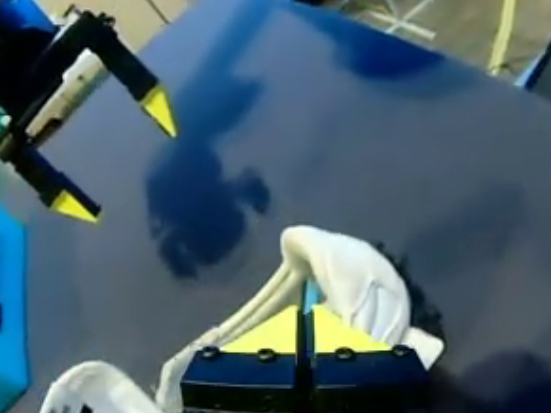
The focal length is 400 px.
Input: how far away is pixel <286, 192> from the camera in this shot
[m] Just the number.
Output: 0.382
Input: Which lies at a shorter distance from the camera: pixel <159, 292> or pixel <199, 16>?
Output: pixel <159, 292>
Input: Pixel <493, 319> and pixel <209, 262>: which one is nearer to the camera?
Output: pixel <493, 319>
Input: how far is pixel <209, 262> from pixel <199, 16> in real life
[m] Just the number.
Output: 0.636
Input: How much distance separates the camera from pixel <368, 319> in m? Just the number.
Output: 0.167
Input: Say the depth of pixel <269, 203>. [m] Just the number.
Output: 0.385
Input: how far between pixel <269, 203> and pixel <159, 292>
[m] Just the number.
Output: 0.147
